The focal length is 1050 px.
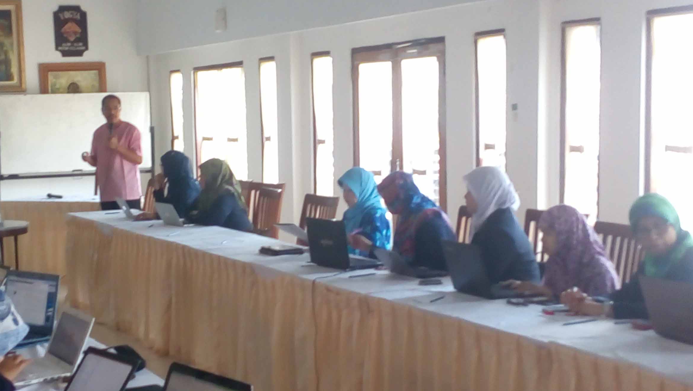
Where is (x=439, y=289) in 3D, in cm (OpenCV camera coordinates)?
(34, 35, 397)

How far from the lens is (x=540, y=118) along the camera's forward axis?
599 cm

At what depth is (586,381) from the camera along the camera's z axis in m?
2.93

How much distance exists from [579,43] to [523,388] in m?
3.18

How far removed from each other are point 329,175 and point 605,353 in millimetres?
5558

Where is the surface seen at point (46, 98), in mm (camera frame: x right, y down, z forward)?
(-2929, -948, 10047)

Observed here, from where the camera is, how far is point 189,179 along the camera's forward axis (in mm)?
6940

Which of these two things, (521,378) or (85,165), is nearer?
(521,378)

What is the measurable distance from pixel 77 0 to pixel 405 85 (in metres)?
4.58

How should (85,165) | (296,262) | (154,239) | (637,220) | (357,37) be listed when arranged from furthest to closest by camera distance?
(85,165) > (357,37) > (154,239) > (296,262) > (637,220)

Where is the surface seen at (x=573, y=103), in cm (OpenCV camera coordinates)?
(124, -50, 596)

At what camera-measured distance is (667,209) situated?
356cm

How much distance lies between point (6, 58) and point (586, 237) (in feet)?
24.6

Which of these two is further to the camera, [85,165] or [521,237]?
[85,165]

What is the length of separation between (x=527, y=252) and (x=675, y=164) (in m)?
1.60

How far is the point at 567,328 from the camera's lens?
323cm

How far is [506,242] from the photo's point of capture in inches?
162

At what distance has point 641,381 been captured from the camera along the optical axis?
2757 mm

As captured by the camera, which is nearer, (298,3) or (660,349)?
(660,349)

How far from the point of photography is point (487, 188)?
438 centimetres

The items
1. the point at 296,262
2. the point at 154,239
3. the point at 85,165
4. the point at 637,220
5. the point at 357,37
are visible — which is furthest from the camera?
the point at 85,165

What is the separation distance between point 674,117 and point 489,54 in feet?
4.73

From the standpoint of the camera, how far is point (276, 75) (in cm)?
868
